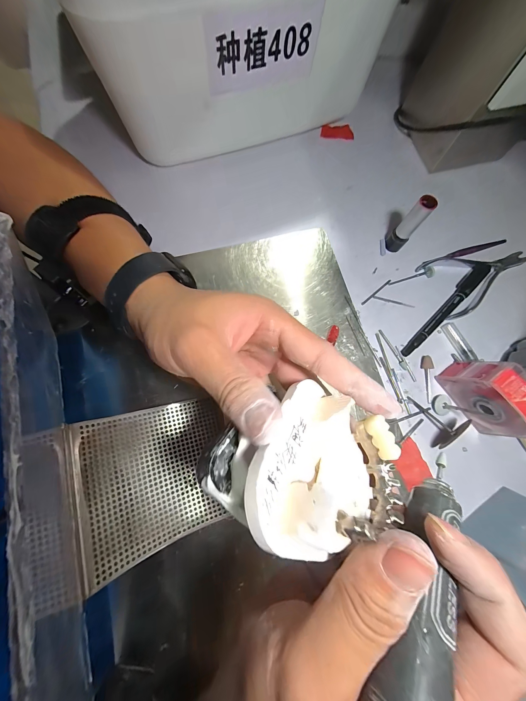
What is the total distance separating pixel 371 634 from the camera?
3.21 inches

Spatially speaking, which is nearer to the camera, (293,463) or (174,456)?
(293,463)

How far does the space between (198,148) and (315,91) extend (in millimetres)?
137

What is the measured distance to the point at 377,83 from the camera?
1.089 feet

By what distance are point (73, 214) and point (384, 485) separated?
265 mm

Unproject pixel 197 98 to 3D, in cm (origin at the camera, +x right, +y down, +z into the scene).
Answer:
(-6.2, -24.0, 23.4)

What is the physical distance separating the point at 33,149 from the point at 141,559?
0.31 metres

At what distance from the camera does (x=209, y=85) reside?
22.3 cm

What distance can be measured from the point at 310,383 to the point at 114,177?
0.34 meters

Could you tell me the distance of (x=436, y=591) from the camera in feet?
0.30

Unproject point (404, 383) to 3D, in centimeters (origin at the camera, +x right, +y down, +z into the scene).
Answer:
(13.7, 3.2, 23.7)

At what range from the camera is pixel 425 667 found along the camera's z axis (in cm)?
8.0

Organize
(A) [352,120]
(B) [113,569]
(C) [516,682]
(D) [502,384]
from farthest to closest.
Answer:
1. (A) [352,120]
2. (D) [502,384]
3. (B) [113,569]
4. (C) [516,682]

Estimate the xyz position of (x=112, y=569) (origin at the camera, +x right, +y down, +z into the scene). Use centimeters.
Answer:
(-9.3, 13.6, 15.3)

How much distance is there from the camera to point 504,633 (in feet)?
0.28

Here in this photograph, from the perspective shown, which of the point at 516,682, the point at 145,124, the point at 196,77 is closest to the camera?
the point at 516,682

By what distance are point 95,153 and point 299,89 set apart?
23.4 cm

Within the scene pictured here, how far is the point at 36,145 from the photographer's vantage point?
0.20 m

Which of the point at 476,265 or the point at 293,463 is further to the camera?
the point at 476,265

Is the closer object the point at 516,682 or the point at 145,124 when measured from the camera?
the point at 516,682

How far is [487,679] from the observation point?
3.31 inches

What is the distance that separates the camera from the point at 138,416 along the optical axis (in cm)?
19.5

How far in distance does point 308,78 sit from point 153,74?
5.72 inches
